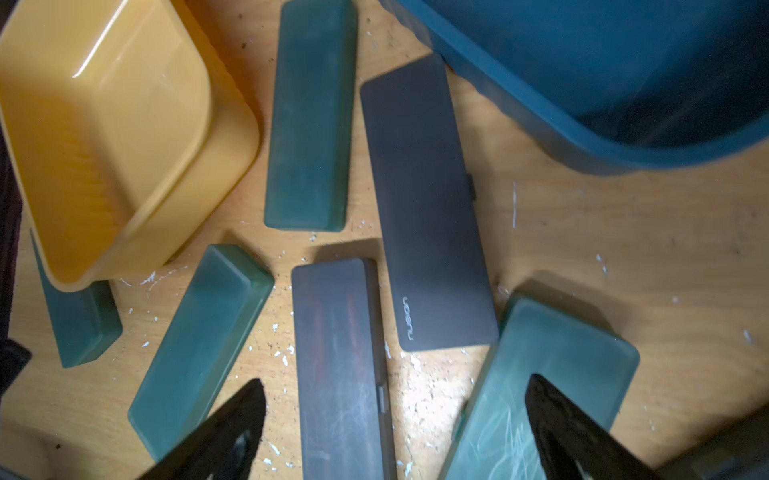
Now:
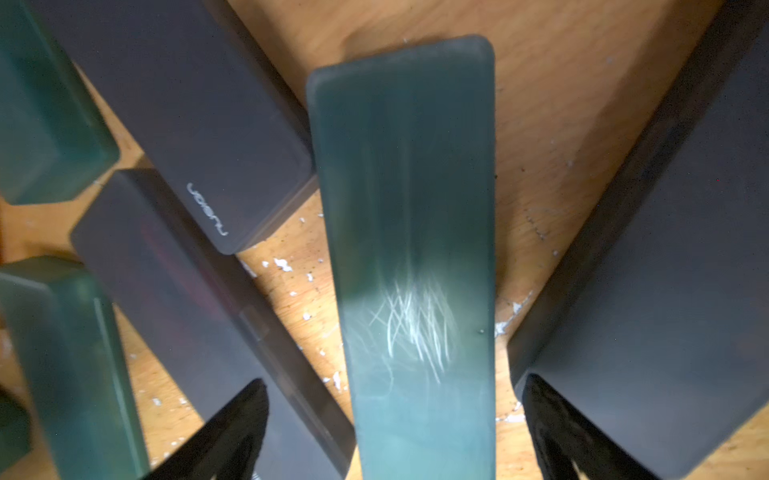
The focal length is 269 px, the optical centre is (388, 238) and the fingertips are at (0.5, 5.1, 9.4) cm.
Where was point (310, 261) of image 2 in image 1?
[437, 374]
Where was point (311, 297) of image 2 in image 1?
[424, 397]
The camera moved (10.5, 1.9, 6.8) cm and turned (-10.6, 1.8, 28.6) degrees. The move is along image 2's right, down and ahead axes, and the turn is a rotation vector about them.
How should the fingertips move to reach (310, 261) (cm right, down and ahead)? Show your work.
Same point in image 1: (437, 374)
Lens distortion: small
Corrected for the turn = (437, 374) rotated by (10.6, -1.8, -28.6) degrees = (469, 283)
Shift in x = 469 − 310 = 159 px
Pixels from centre = 469 − 388 = 81 px
Depth = (focal length × move right − pixels from centre × move ahead) / shift = (269 × 10.5 − 81 × 6.8) / 159 = (2824.5 − 550.8) / 159 = 2273.7 / 159 = 14.3 cm
Right of the camera = (x − centre x) × depth / focal length = (310 − 388) × 14.3 / 269 = -4.1 cm
Down from the camera = (y − centre y) × depth / focal length = (261 − 238) × 14.3 / 269 = 1.2 cm
Offset = (right, down, depth) − fingertips = (-4.1, 1.2, 14.3) − (0.5, 5.1, 9.4) = (-4.6, -3.9, 4.9) cm
Would the fingertips close on that exact spot? no
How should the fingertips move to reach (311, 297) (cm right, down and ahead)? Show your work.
Same point in image 1: (424, 397)
Lens distortion: small
Corrected for the turn = (424, 397) rotated by (10.6, -1.8, -28.6) degrees = (468, 306)
Shift in x = 468 − 311 = 157 px
Pixels from centre = 468 − 388 = 80 px
Depth = (focal length × move right − pixels from centre × move ahead) / shift = (269 × 10.5 − 80 × 6.8) / 157 = (2824.5 − 544) / 157 = 2280.5 / 157 = 14.5 cm
Right of the camera ≈ -4.2 cm
Down from the camera ≈ 3.0 cm
Offset = (right, down, depth) − fingertips = (-4.2, 3.0, 14.5) − (0.5, 5.1, 9.4) = (-4.7, -2.1, 5.1) cm
Would the fingertips close on that exact spot? no
